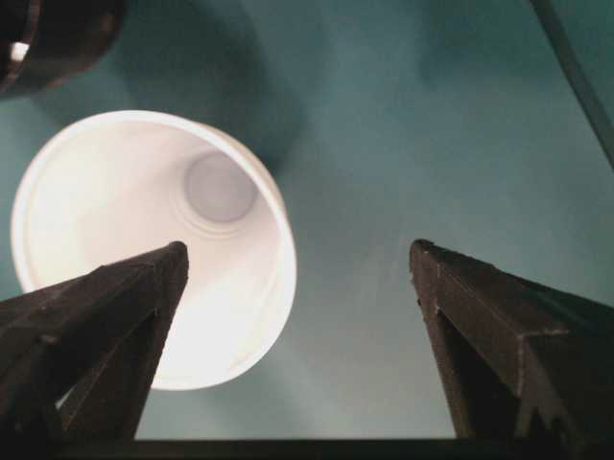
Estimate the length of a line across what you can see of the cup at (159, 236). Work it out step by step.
Real size ≈ 8.5 cm
Edges: (42, 148), (282, 330)
Size in pixels = sqrt((282 - 42)^2 + (330 - 148)^2) = 301 px
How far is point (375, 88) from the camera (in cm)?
21.6
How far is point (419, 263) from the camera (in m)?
0.120
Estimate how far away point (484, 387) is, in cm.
10.0
